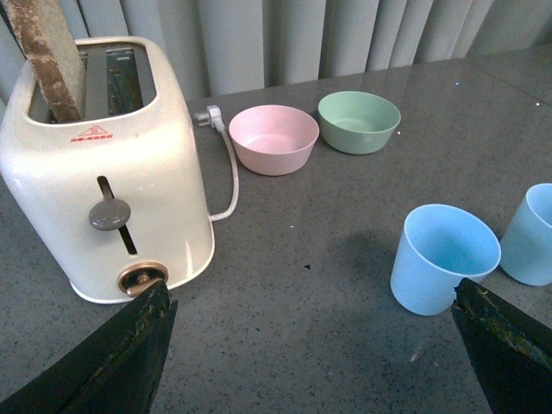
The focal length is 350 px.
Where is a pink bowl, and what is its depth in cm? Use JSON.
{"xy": [274, 137], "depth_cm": 50.0}
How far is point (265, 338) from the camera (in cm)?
29.6
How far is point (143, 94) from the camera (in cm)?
27.1
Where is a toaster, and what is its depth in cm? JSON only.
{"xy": [106, 185], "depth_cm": 21.6}
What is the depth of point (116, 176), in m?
0.216
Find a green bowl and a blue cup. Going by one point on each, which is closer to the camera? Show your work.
Green bowl: pixel (359, 121), depth ≈ 53.8 cm
Blue cup: pixel (447, 246), depth ≈ 32.0 cm
Compare the depths: 32.0 < 53.8
Closer: blue cup
